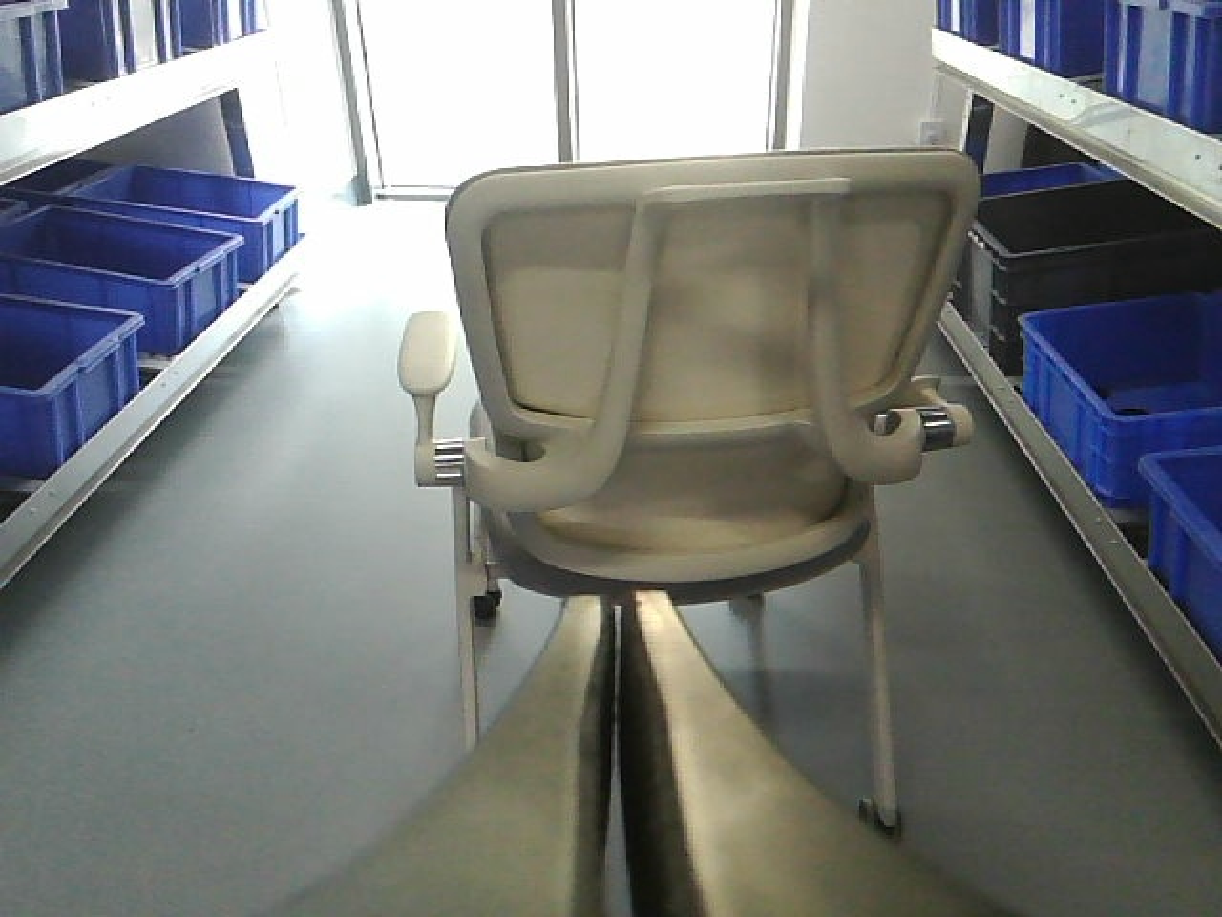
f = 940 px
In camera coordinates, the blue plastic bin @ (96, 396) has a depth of 171.6 cm.
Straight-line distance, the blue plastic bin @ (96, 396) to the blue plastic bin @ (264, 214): 87.3 cm.
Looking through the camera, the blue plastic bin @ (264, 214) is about 243.6 cm away.
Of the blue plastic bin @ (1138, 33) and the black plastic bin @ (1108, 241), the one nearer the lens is the blue plastic bin.
